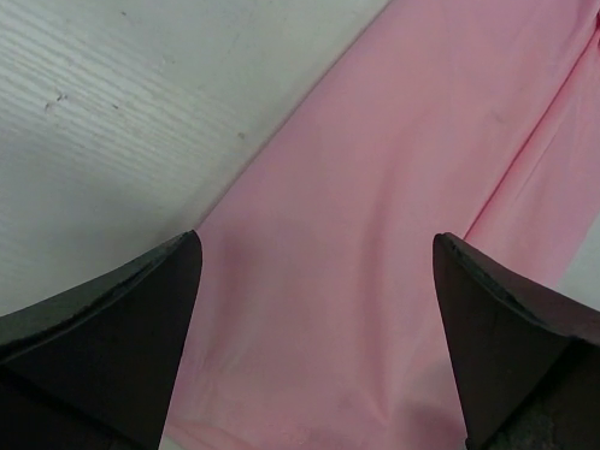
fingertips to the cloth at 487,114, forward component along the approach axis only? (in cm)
13.9 cm
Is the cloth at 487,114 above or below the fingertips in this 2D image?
above
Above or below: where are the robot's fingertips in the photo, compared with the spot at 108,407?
above
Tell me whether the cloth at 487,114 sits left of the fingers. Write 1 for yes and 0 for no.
0
